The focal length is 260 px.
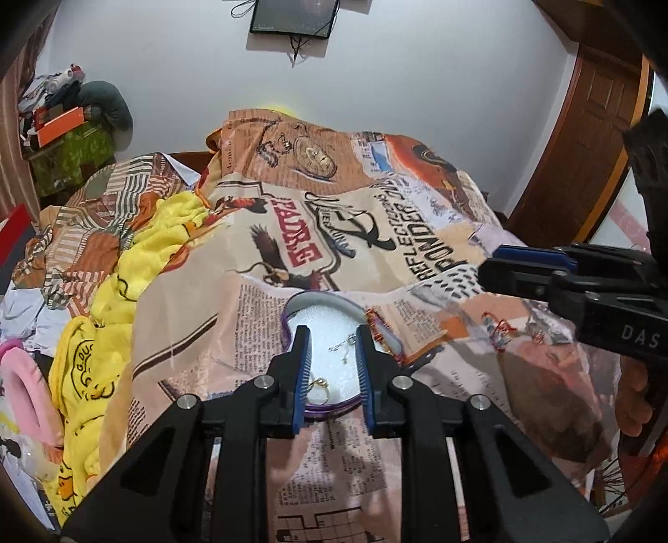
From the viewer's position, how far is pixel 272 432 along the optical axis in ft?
0.214

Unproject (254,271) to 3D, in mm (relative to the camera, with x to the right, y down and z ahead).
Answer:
(-79, 2, 244)

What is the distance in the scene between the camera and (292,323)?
206 millimetres

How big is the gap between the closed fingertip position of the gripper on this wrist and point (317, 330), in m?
0.077

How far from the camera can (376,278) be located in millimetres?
298

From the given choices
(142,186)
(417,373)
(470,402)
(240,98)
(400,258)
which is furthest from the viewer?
(240,98)

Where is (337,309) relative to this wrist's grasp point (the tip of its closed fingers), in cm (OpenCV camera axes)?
(0.3, 0.0, 8.9)

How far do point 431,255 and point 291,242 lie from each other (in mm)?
184

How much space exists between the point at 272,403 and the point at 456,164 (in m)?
1.952

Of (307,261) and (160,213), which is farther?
(160,213)

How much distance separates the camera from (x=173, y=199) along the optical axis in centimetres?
43.7

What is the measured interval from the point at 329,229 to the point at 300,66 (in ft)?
4.036

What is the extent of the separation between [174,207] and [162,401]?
0.381 meters

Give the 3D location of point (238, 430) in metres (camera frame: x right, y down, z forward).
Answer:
(-0.026, 0.043, 0.056)

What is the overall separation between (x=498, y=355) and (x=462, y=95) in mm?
1694

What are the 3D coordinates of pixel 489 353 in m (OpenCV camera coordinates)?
(0.143, 0.078, 0.197)

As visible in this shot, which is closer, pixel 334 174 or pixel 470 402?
pixel 470 402

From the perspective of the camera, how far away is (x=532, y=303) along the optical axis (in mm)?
285

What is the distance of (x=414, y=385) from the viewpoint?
7.5 cm

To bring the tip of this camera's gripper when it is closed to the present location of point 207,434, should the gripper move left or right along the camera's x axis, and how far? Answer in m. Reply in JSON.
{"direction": "left", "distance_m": 0.039}

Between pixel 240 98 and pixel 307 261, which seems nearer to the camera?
pixel 307 261

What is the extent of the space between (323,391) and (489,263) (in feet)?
0.442

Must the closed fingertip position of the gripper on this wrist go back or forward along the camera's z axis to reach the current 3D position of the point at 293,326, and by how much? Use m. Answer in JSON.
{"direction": "forward", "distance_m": 0.073}

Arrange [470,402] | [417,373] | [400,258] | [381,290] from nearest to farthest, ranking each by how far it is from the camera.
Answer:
[470,402], [417,373], [381,290], [400,258]

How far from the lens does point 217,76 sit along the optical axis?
951 mm

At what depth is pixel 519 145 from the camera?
1491mm

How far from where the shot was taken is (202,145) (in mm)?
1216
